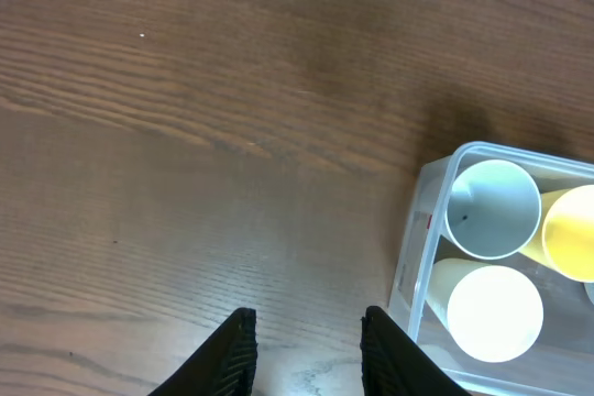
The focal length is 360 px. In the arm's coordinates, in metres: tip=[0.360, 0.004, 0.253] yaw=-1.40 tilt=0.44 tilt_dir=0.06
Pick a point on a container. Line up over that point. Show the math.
Container: pixel (573, 364)
Spot straight below the gripper: (286, 227)
Offset right in the picture ~ 0.308 m
Offset up in the picture ~ -0.144 m
Picture right, in the arm's axes = (cos(yaw), sin(yaw)) = (cos(-1.40), sin(-1.40)) = (0.170, -0.985)
Picture up, in the arm's axes = (-sin(yaw), cos(yaw)) = (0.985, 0.170)
Move = offset right * picture right + offset up * picture up = 0.308 * (0.170, -0.985) + (-0.144) * (0.985, 0.170) = (-0.089, -0.328) m
New position = tip + move = (0.360, 0.004) + (-0.089, -0.328) = (0.271, -0.324) m
Length of the move = sqrt((-0.089)**2 + (-0.328)**2) = 0.340 m
Already lined up (within 0.02 m)? 0.340 >= 0.02, so no
